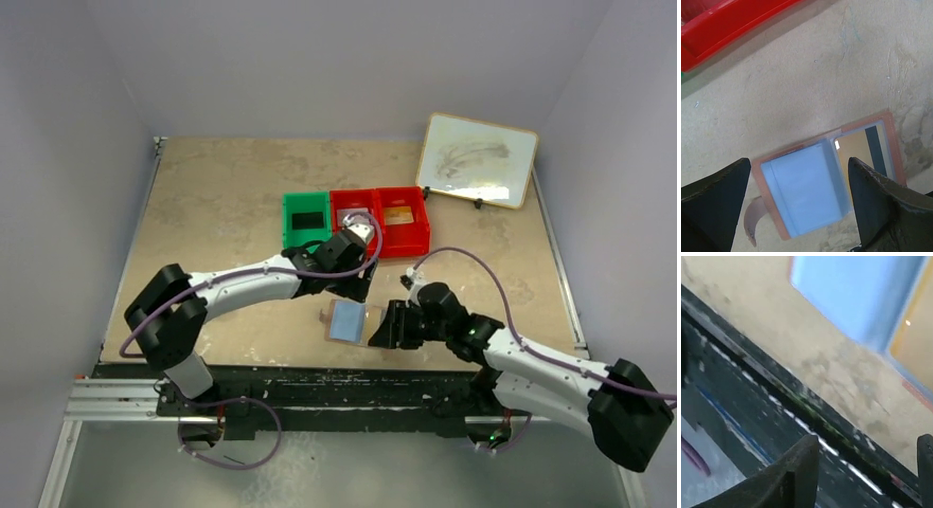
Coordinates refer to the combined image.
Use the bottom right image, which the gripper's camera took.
Looking at this photo, would you say the surface at (911, 421) is nearer to the camera than the surface at (778, 276)? Yes or no? -> Yes.
Work out how far the surface at (709, 320) is from the camera's viewpoint. Answer in mm. Digits only. -> 346
How far do you reckon the surface at (929, 294) is from the surface at (911, 421) in mm? Digits only. -> 67
Quick one: depth of the surface at (929, 294) in mm? Digits only. -> 149
At what distance from the camera does the surface at (756, 377) appear in mm? Digits only. -> 303
So how far away from us is the surface at (898, 473) in this picture in mm? Digits only. -> 205
Depth estimate for the surface at (902, 490), please. Answer in mm. Digits only. -> 206
Can you estimate how far the surface at (709, 320) is from the surface at (778, 276) in mm? Digits only. -> 123
